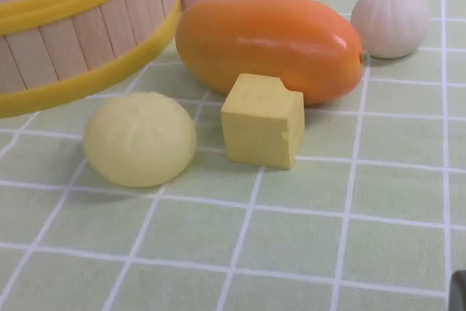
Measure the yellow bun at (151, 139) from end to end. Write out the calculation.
Physical span ≈ 5.4 cm
Endpoints: (84, 139), (196, 139)
Span in the image = 196 - 84 = 112 px
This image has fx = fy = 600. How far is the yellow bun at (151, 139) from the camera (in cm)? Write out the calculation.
Depth = focal length × physical span / span in the image = 600 × 5.4 / 112 = 28.9 cm
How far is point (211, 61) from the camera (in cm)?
33.4
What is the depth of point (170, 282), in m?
0.26
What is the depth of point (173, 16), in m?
0.41
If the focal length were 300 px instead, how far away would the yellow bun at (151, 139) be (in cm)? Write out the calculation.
Depth = focal length × physical span / span in the image = 300 × 5.4 / 112 = 14.5 cm
